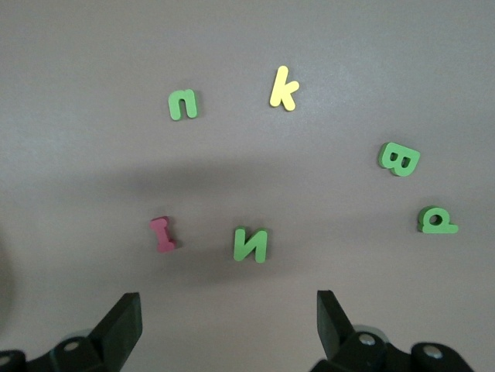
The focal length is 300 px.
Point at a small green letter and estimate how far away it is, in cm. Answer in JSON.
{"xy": [397, 158], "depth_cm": 26.0}
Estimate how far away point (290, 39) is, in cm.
25.2
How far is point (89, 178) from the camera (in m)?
0.277
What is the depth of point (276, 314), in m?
0.297
